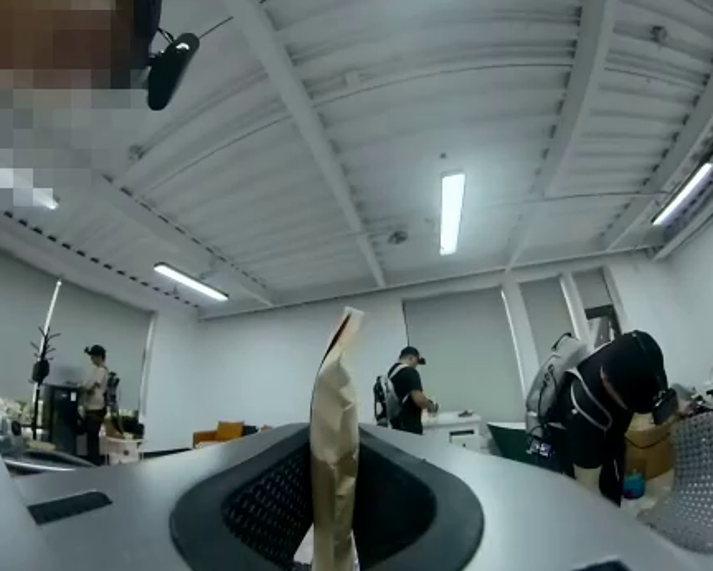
How much farther from the viewer is pixel <415, 306> than pixel <428, 220>? [meters] Answer: Pixel <415, 306> sits 1.14 m further back.
Need the farther of pixel <259, 96> and pixel <507, 256> from the camera. Answer: Pixel <507, 256> is more distant.
depth of pixel <415, 190>
[meters] Answer: I'd say 2.24 m.
What distance separates pixel <118, 431> from the camera? [meters] Answer: That's 2.21 m.
Could you tell me how far apart pixel <118, 431> and pixel <415, 190> really are? [meters] Answer: Just about 4.75 m.
